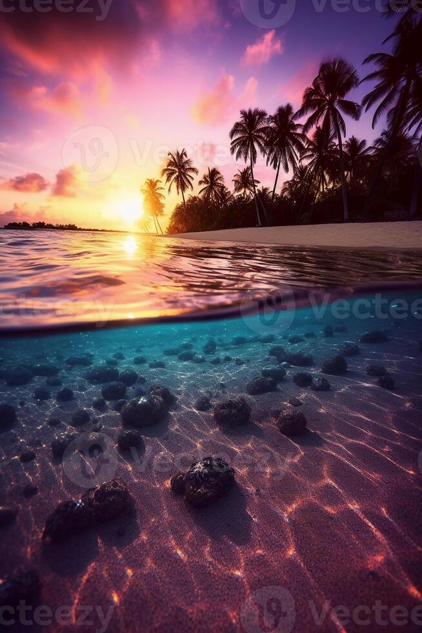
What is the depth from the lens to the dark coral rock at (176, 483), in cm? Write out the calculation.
Opposite edges: (178, 472), (177, 494)
Real size across the line of sight ≈ 33.2 cm
Apparent size = sqrt((178 - 177)^2 + (494 - 472)^2) = 22 px
Focal length ≈ 250 px
Distance = focal length * real size / apparent size = 250 * 33.2 / 22 = 377.3 cm
